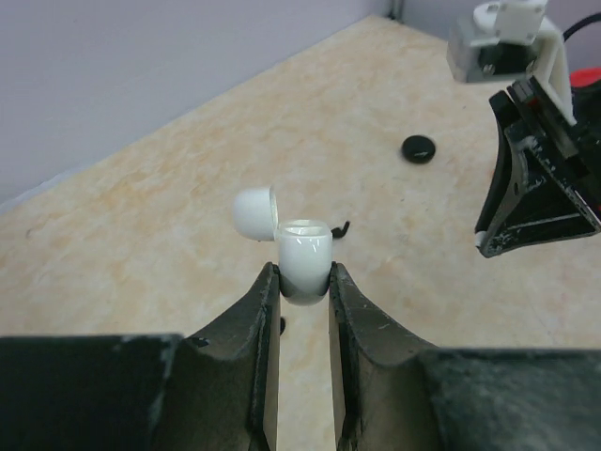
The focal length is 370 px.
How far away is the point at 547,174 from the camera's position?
0.721 feet

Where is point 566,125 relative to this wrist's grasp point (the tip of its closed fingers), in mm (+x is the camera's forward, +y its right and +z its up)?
(49, 142, 74)

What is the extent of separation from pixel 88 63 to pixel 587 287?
689mm

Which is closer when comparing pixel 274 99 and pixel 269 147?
pixel 269 147

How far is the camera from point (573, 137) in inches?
7.72

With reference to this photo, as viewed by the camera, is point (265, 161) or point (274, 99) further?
point (274, 99)

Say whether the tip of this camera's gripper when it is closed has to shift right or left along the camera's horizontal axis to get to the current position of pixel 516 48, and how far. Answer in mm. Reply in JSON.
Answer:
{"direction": "right", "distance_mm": 105}

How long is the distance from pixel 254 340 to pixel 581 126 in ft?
0.723

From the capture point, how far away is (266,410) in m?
0.096

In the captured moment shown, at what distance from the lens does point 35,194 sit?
54.8cm

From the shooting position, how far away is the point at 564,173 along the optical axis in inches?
8.47

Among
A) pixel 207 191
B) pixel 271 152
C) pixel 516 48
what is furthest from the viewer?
pixel 271 152

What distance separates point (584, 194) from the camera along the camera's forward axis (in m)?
0.223

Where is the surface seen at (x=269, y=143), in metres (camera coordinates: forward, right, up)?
(0.583, -0.058, 0.131)

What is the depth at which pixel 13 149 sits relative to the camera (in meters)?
0.503

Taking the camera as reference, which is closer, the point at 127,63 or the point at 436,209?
the point at 436,209

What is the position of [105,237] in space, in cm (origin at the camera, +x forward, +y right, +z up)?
(48.9, -26.8, -1.5)

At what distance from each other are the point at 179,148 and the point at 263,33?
0.273 m

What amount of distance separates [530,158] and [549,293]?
25.7 centimetres

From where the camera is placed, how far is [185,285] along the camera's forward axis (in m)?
0.437

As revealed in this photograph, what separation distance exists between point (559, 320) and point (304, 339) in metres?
0.269

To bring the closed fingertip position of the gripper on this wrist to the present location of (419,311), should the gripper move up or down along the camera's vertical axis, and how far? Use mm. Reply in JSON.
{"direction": "down", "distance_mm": 74}

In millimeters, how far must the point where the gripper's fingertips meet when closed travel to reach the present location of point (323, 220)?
335

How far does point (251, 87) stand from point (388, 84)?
0.824 ft

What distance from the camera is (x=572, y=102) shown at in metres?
0.212

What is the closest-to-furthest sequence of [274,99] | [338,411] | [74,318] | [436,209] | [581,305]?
[338,411] < [581,305] < [74,318] < [436,209] < [274,99]

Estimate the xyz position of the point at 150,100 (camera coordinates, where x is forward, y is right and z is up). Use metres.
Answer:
(0.594, -0.252, 0.205)
